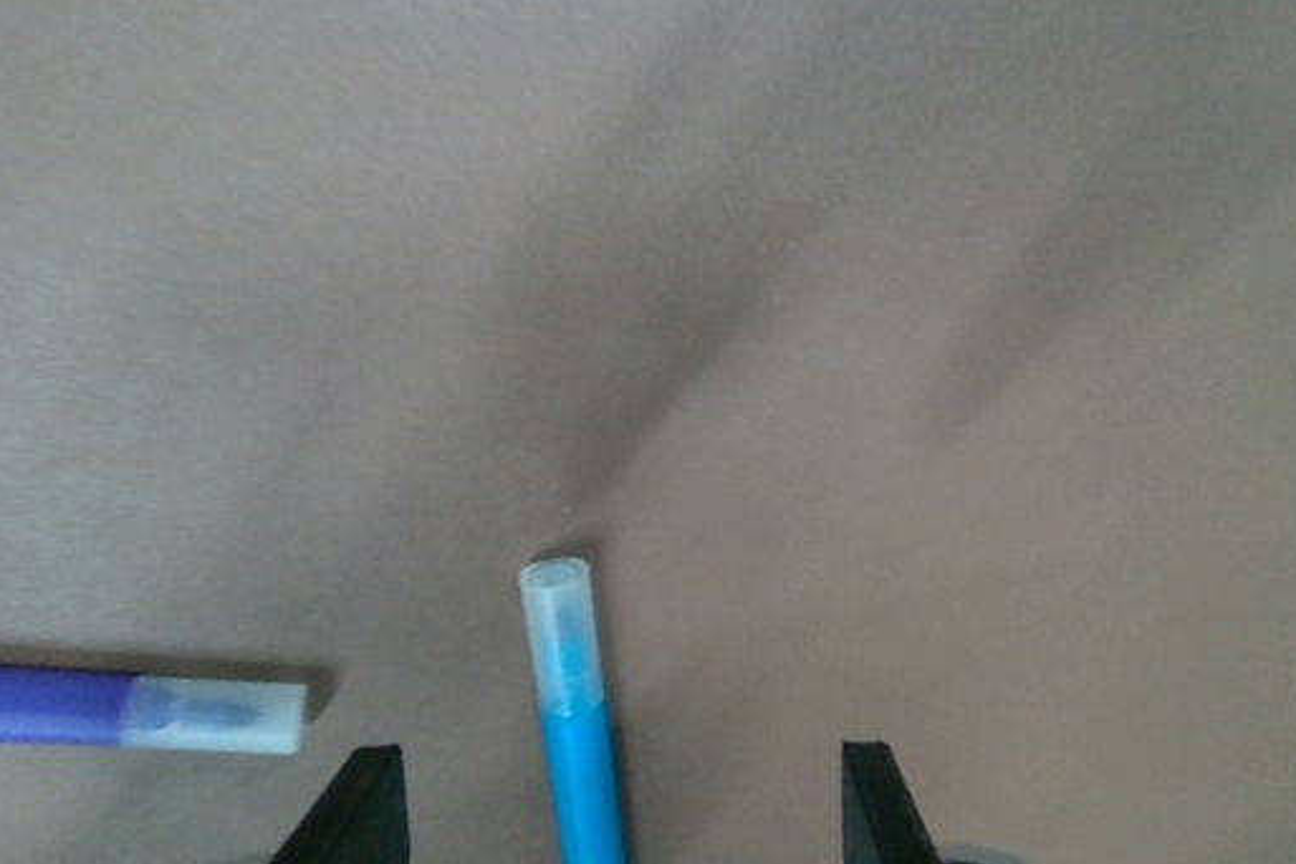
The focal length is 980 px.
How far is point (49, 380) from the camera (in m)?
0.19
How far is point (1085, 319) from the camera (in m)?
0.23
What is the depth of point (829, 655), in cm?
24.5
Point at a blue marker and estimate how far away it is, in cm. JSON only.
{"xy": [582, 789], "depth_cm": 23.2}
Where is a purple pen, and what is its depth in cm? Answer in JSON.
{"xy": [92, 706], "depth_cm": 20.0}
